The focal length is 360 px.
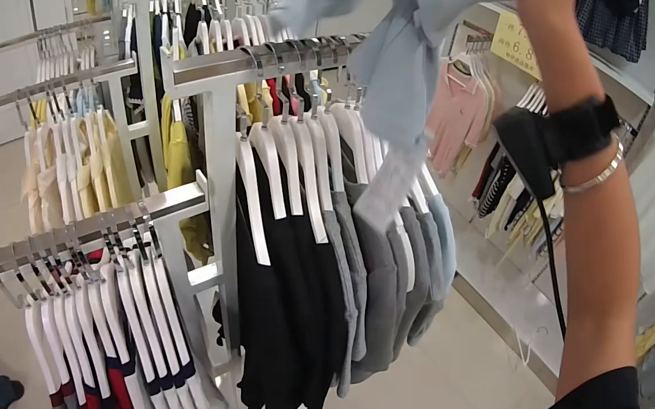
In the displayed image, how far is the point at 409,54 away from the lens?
11.25 inches

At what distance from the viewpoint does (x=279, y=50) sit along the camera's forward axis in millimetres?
324

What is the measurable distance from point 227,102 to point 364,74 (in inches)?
5.25

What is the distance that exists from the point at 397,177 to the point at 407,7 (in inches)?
6.77

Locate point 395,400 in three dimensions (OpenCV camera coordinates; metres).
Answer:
(0.354, 0.958, 1.549)

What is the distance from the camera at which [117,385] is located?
1.148ft

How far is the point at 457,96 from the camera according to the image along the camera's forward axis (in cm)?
160.2

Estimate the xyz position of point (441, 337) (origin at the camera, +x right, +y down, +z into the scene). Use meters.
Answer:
(0.579, 0.663, 1.647)

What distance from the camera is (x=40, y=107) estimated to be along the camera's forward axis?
0.577 m

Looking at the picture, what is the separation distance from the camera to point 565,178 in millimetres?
229

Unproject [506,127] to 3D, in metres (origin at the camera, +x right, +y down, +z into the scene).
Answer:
(0.131, -0.052, 0.235)

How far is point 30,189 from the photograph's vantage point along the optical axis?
53.5 centimetres

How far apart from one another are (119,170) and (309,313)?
2.154ft

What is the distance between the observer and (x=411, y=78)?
0.303 metres

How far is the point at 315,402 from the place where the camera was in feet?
1.301
